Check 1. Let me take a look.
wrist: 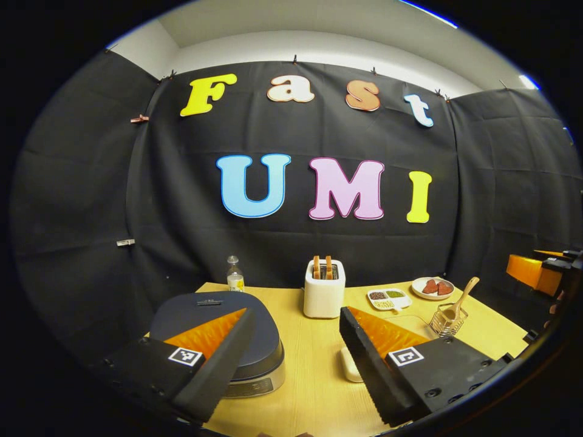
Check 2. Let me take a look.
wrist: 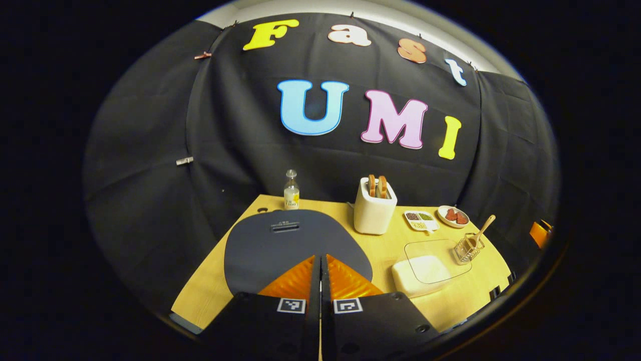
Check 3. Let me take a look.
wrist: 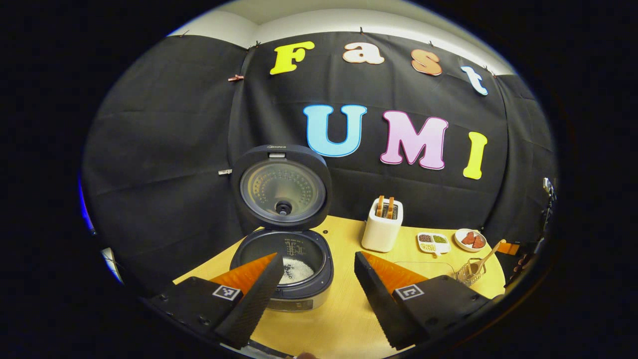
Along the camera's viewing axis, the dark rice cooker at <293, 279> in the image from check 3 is 35 centimeters out.
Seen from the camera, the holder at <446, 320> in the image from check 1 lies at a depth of 31 centimeters.
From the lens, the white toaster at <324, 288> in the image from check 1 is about 53 centimeters away.
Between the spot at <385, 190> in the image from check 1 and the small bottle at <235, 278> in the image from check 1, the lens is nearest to the small bottle at <235, 278> in the image from check 1.
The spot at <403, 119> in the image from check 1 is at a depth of 78 centimeters.
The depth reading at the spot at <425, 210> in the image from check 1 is 81 centimeters.
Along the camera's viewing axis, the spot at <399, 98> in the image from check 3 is 62 centimeters out.
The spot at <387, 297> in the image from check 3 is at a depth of 6 centimeters.
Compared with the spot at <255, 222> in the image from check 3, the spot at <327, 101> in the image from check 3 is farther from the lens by 33 centimeters.
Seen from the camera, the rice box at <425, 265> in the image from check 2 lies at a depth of 34 centimeters.
